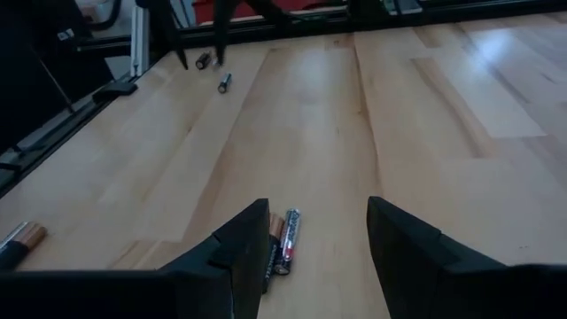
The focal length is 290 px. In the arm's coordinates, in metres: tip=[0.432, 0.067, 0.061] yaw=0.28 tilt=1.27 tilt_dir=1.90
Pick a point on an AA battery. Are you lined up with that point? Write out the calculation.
AA battery: at (276, 221)
Spot straight below the gripper: (325, 299)
Offset right in the image ≈ -0.025 m
Offset up in the image ≈ 0.046 m
Image right, in the arm's axes = (cos(yaw), sin(yaw)) = (cos(0.28), sin(0.28)) = (0.961, 0.276)
Image up, in the arm's axes = (-sin(yaw), cos(yaw)) = (-0.276, 0.961)
Move = offset right * image right + offset up * image up = -0.025 * (0.961, 0.276) + 0.046 * (-0.276, 0.961) = (-0.037, 0.037) m
Target = tip + move = (0.432, 0.067) + (-0.037, 0.037) = (0.395, 0.104) m
Distance to move = sqrt((-0.037)^2 + 0.037^2) = 0.052 m
Lined up (within 0.02 m)? 0.052 >= 0.02, so no
